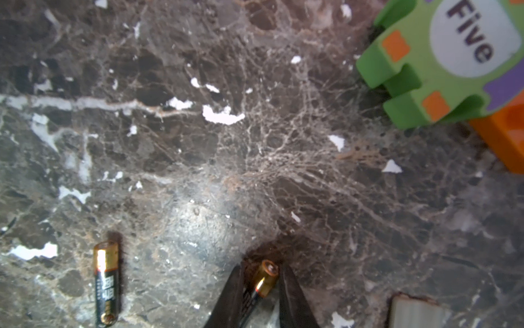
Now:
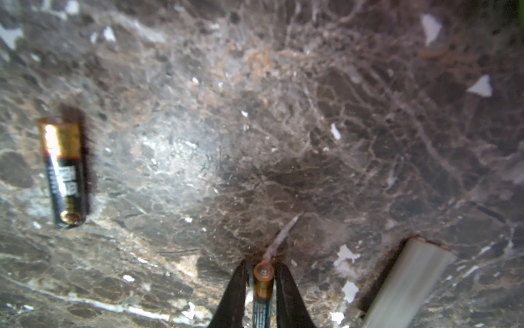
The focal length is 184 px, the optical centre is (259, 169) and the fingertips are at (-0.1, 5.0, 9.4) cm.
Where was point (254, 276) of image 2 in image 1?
out of view
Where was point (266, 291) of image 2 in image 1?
out of view
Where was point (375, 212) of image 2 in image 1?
[351, 276]
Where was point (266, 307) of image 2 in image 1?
out of view
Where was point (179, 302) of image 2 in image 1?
out of view
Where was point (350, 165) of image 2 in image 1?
[315, 239]
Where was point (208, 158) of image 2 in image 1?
[206, 252]
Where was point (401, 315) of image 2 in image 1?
out of view
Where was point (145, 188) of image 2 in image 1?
[162, 284]
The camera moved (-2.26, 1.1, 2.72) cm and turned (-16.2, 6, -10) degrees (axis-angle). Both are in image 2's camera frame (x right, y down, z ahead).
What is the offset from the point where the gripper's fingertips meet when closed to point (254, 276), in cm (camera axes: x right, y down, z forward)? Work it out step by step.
Match in image 1: out of view, so can't triangulate
Depth by eye ≈ 9.1 cm
Right of the camera ≈ -0.3 cm
Down from the camera ≈ 4.9 cm
From the fingertips = (right, down, depth) - fingertips = (-0.3, 4.9, 9.1) - (-0.1, 5.0, 9.4) = (-0.2, -0.1, -0.3) cm
Would the fingertips close on that exact spot? yes
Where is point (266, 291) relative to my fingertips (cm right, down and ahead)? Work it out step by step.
Match in image 1: out of view, so can't triangulate
Depth by eye ≈ 9.1 cm
Right of the camera ≈ 0.3 cm
Down from the camera ≈ 5.6 cm
From the fingertips = (right, down, depth) - fingertips = (0.3, 5.6, 9.1) - (-0.1, 5.0, 9.4) = (0.4, 0.6, -0.3) cm
Would the fingertips close on that exact spot? yes
